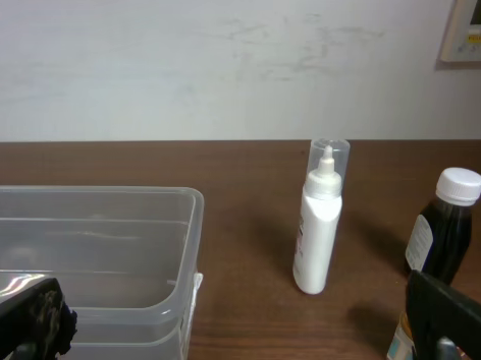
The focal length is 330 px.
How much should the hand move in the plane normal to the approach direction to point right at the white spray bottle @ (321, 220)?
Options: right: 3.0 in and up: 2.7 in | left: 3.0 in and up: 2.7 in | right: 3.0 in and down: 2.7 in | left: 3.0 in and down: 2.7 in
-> right: 3.0 in and down: 2.7 in
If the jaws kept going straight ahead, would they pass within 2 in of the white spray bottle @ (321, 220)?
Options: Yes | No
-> No
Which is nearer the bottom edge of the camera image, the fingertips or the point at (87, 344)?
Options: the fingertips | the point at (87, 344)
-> the point at (87, 344)
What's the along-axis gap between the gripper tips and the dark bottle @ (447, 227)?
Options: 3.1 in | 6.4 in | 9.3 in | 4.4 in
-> 6.4 in
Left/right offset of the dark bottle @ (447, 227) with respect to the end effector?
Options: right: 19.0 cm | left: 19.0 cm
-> right: 19.0 cm
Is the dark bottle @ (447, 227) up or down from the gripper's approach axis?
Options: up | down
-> down
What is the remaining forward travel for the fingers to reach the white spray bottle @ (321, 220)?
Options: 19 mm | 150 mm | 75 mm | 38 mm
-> 150 mm
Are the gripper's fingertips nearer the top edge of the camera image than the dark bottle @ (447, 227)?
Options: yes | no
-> no
